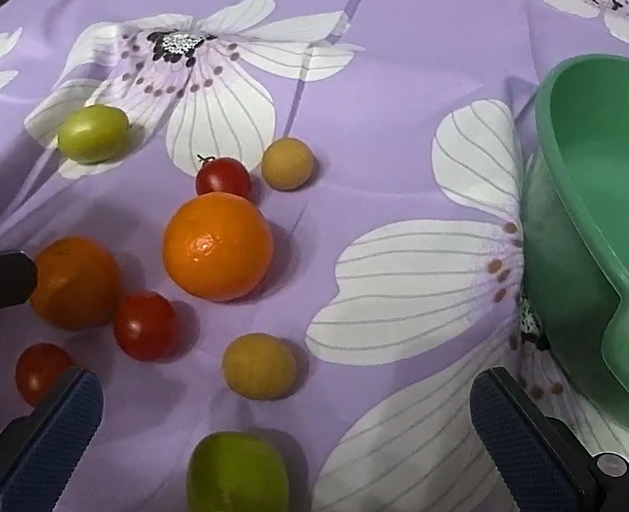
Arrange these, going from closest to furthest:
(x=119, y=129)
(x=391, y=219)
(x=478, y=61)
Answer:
1. (x=391, y=219)
2. (x=119, y=129)
3. (x=478, y=61)

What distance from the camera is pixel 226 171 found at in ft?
0.695

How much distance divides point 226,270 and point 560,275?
125 millimetres

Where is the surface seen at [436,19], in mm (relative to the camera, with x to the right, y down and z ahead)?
(109, -204, 339)

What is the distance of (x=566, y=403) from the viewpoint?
0.162 metres

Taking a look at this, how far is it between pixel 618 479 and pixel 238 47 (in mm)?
294

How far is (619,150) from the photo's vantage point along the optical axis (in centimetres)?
21.9

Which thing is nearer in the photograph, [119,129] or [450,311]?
[450,311]

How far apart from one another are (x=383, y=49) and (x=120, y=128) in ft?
0.646

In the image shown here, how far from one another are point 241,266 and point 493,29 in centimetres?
31.1

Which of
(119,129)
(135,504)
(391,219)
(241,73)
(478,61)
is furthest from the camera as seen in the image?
(478,61)

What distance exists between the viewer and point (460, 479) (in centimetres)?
12.1

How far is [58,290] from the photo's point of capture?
15.9 cm

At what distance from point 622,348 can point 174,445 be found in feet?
0.514

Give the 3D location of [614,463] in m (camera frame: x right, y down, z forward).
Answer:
(0.059, 0.041, 0.065)

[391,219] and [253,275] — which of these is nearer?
[253,275]

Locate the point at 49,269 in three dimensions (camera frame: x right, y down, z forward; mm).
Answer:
(-109, 6, 161)

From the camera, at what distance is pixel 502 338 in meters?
0.145

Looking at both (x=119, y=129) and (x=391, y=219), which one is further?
(x=119, y=129)

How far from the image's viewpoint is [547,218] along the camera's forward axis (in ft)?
0.486

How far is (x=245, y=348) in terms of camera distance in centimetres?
16.0

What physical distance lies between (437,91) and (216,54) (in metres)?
0.146

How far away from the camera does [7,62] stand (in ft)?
1.072
